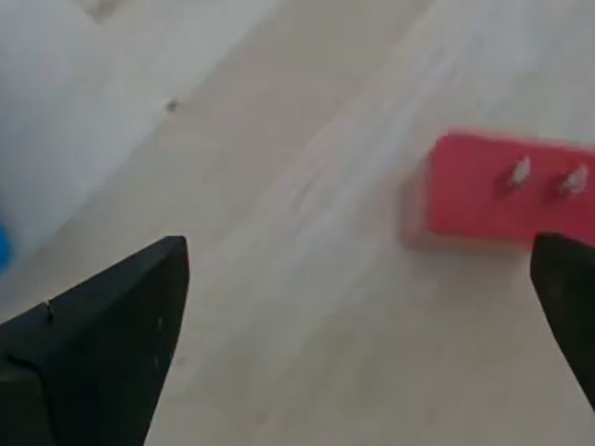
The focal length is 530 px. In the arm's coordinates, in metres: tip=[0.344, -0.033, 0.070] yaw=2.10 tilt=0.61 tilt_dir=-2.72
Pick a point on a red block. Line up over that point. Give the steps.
Red block: pixel (511, 193)
Spot straight below the gripper: (322, 271)
Gap right in the image ≈ 0.041 m
Gap up in the image ≈ 0.017 m
Image right, in the arm's axes = (cos(yaw), sin(yaw)) = (cos(2.10), sin(2.10)) = (-0.505, 0.863)
Image up, in the arm's axes = (-sin(yaw), cos(yaw)) = (-0.863, -0.505)
Move = gap right × image right + gap up × image up = 0.041 × (-0.505, 0.863) + 0.017 × (-0.863, -0.505) = (-0.035, 0.027) m
Target = tip + move = (0.344, -0.033) + (-0.035, 0.027) = (0.309, -0.006) m
Distance to move = √((-0.035)² + 0.027²) = 0.044 m
Already lined up (within 0.02 m)? 0.044 ≥ 0.02, so no
